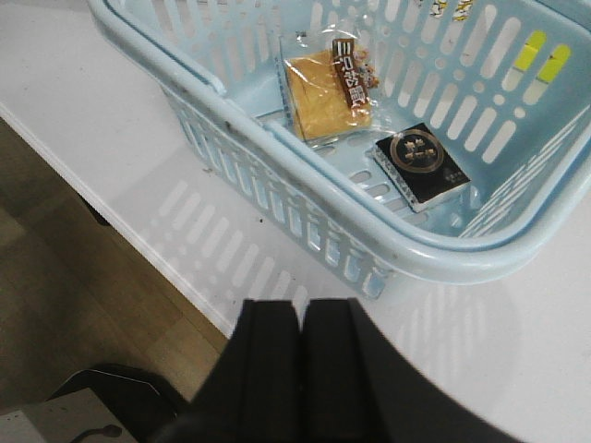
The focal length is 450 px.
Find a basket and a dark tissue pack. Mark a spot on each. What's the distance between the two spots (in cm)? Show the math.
Basket: at (497, 80), depth: about 35.7 cm
Dark tissue pack: at (411, 156), depth: about 41.1 cm
Difference in the image plane: about 7.4 cm
Depth difference = 41.1 - 35.7 = 5.4 cm
Distance = sqrt(difference in the image plane^2 + depth difference^2) = sqrt(7.4^2 + 5.4^2) = 9.2 cm
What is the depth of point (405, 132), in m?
0.424
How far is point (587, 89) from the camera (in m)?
0.302
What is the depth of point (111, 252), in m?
1.264
